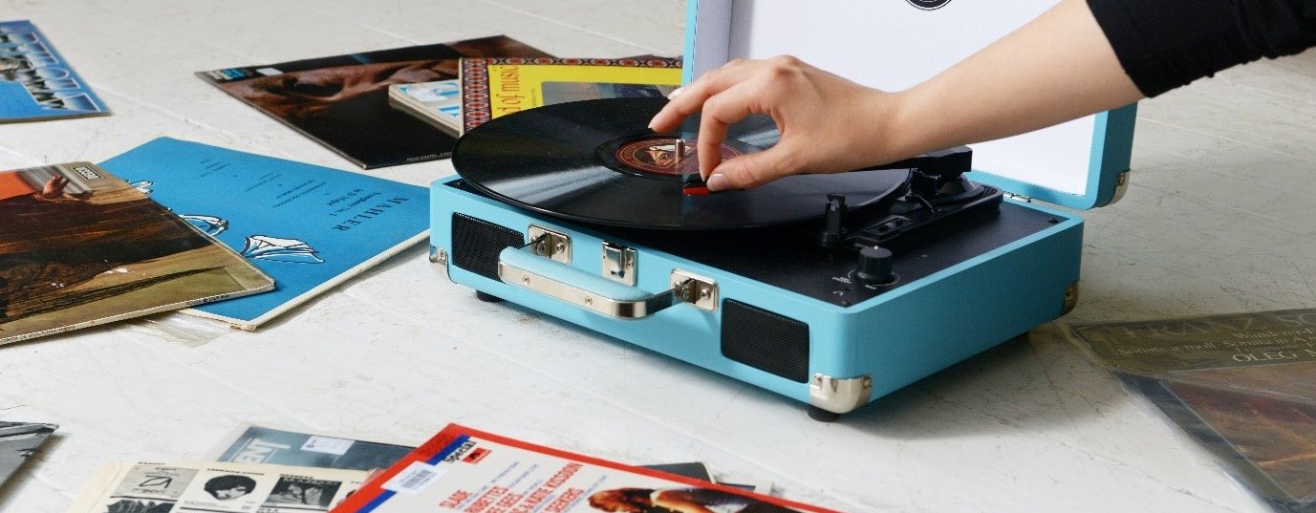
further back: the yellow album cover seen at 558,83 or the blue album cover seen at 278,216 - The yellow album cover
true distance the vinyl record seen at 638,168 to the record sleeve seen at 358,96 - 0.57 meters
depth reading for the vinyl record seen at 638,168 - 1.31 meters
